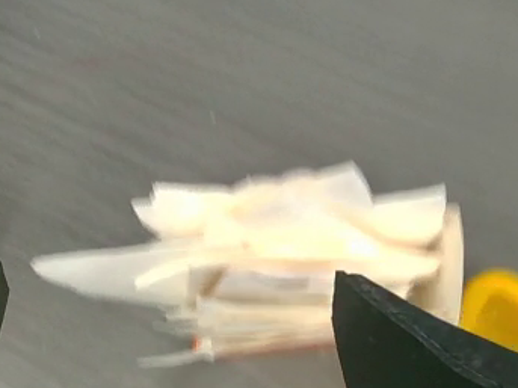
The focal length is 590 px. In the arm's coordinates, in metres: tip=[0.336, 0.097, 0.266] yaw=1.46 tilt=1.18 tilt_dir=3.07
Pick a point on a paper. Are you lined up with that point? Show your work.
Paper: pixel (239, 263)
Going straight down, the gripper lands at: (201, 354)
Offset right in the picture ≈ 0.022 m
Offset up in the picture ≈ 0.034 m
Picture right, in the arm's axes = (cos(yaw), sin(yaw)) = (cos(1.46), sin(1.46)) = (0.111, 0.994)
Picture up, in the arm's axes = (-sin(yaw), cos(yaw)) = (-0.994, 0.111)
Move = offset right * picture right + offset up * picture up = 0.022 * (0.111, 0.994) + 0.034 * (-0.994, 0.111) = (-0.031, 0.026) m
Goal = tip + move = (0.336, 0.097) + (-0.031, 0.026) = (0.305, 0.123) m
Length of the move = sqrt((-0.031)^2 + 0.026^2) = 0.040 m
Lined up (within 0.02 m)? 0.040 >= 0.02, so no
